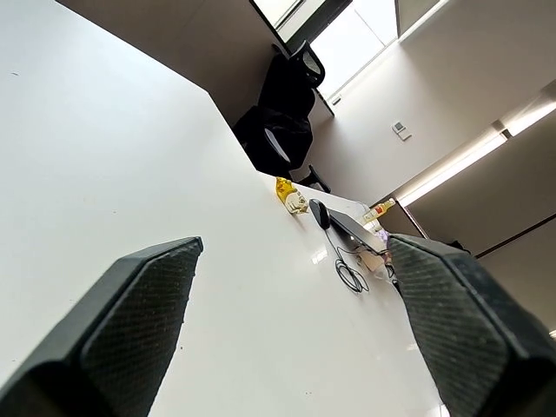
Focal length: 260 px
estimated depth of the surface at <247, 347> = 0.27 m
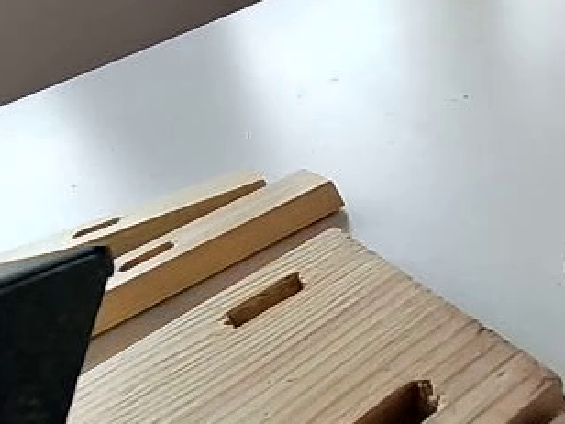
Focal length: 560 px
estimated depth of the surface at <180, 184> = 0.42 m
